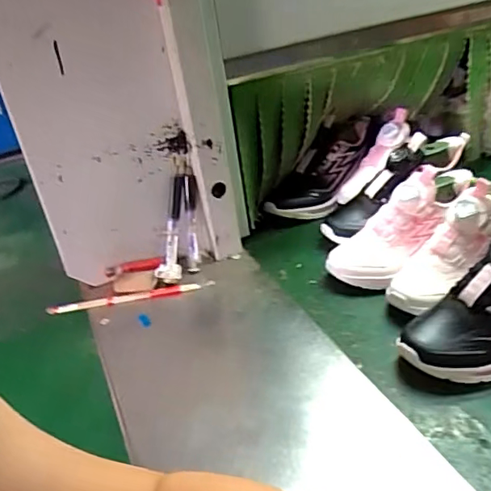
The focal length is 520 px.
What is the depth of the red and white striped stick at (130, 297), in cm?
69.4
